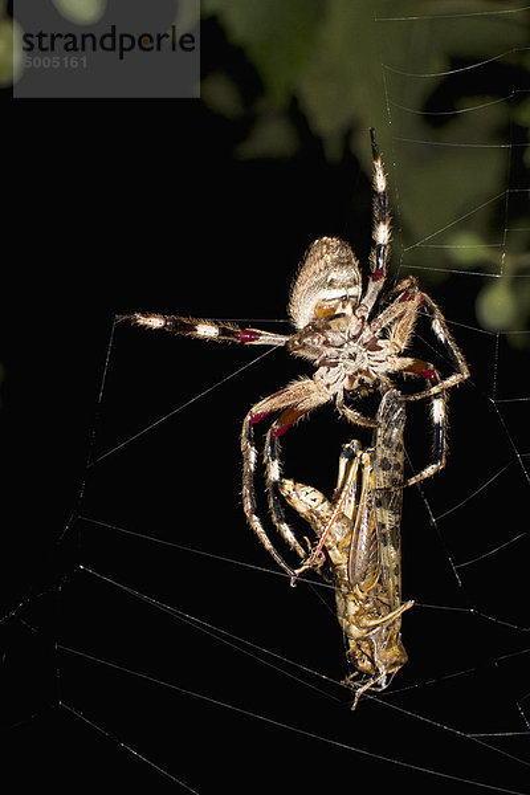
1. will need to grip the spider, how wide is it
About 2.0 in.
